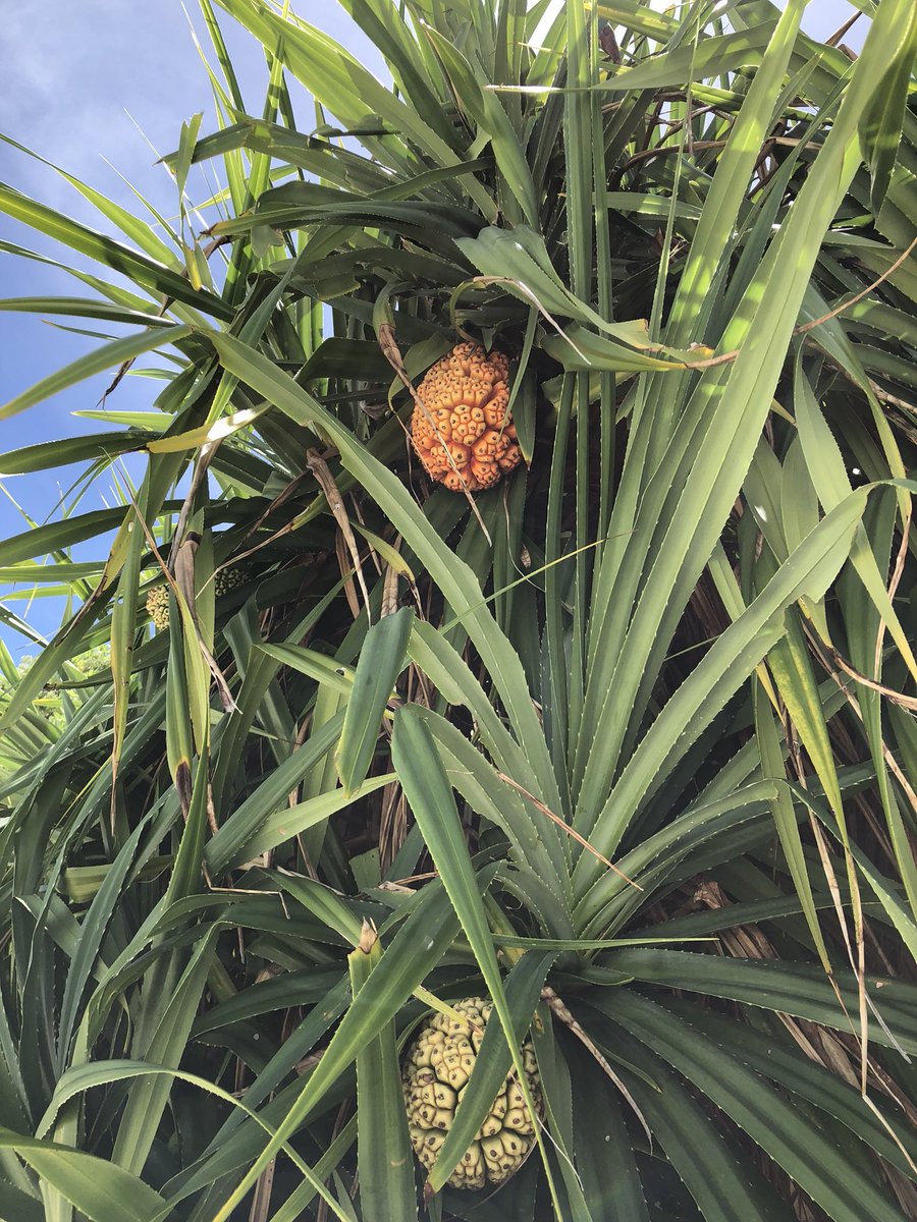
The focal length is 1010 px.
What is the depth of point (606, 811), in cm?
103.1
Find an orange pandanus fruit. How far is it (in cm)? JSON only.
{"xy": [466, 420], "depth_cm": 129.4}
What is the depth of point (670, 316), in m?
1.109
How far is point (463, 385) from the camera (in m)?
1.297
